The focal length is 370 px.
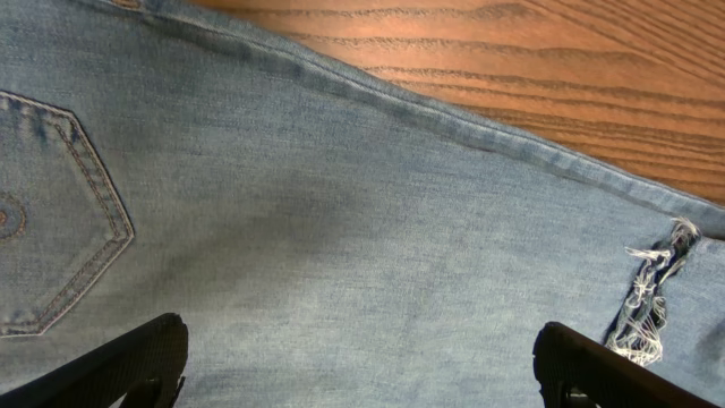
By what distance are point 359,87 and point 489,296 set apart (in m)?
0.16

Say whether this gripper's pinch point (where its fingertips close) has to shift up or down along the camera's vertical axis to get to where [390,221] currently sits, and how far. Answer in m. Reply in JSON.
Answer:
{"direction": "up", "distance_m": 0.024}

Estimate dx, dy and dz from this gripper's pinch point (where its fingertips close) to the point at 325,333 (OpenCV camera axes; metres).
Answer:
(-0.023, 0.047, 0.135)

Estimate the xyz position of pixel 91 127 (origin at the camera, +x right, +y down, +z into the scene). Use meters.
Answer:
(-0.126, -0.036, 0.168)

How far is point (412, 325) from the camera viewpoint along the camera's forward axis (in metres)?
0.24

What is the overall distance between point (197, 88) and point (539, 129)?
187 mm

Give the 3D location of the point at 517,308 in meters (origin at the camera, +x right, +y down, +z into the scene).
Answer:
(0.107, 0.073, 0.257)

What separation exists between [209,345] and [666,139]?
1.034 feet

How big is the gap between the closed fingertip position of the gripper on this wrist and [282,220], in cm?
11.7

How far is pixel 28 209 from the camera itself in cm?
17.3

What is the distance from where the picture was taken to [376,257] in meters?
0.22

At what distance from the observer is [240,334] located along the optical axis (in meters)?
0.22

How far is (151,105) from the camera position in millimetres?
170

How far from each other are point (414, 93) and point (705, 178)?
0.733ft

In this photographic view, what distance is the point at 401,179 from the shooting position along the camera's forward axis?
208mm

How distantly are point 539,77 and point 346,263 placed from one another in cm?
15.3

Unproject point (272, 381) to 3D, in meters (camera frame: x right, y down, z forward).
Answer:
(-0.058, 0.112, 0.234)

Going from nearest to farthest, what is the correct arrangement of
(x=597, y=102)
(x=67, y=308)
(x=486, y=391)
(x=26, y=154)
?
(x=26, y=154) → (x=67, y=308) → (x=597, y=102) → (x=486, y=391)

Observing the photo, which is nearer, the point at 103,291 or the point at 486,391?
the point at 103,291

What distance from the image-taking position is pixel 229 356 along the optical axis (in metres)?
0.22

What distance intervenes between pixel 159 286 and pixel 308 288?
81 millimetres

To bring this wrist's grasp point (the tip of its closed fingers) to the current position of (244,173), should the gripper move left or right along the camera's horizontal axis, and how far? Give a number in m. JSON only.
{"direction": "left", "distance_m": 0.061}

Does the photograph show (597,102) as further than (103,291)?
Yes

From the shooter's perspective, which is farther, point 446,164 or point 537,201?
point 537,201

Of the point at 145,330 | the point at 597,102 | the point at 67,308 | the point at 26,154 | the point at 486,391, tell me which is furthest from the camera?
the point at 486,391

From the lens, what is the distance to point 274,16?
169 millimetres

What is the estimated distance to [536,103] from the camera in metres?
0.21
